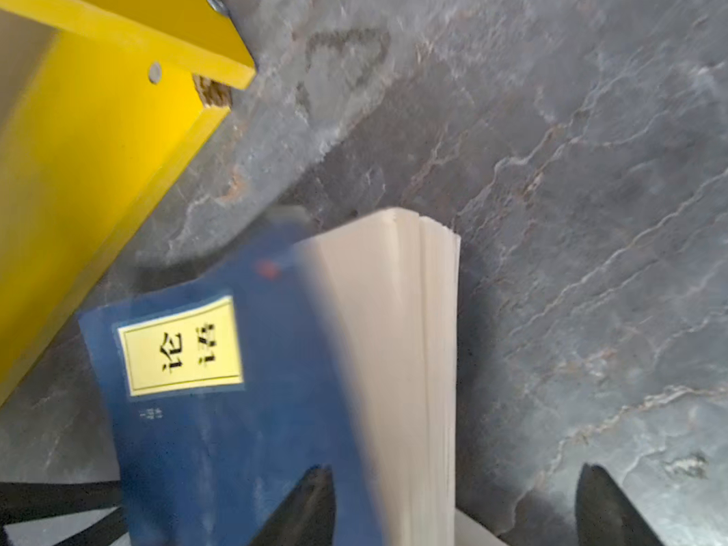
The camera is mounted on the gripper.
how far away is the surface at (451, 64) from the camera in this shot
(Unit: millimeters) about 158 mm
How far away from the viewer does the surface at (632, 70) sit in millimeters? about 123 mm
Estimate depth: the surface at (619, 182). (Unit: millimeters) about 128 mm
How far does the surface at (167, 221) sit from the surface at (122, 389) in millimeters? about 77 mm
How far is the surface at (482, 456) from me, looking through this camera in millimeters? about 162 mm
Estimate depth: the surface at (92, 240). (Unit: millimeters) about 280 mm
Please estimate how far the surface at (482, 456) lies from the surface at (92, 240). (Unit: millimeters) about 232 mm
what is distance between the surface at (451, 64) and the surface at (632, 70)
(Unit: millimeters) about 62 mm
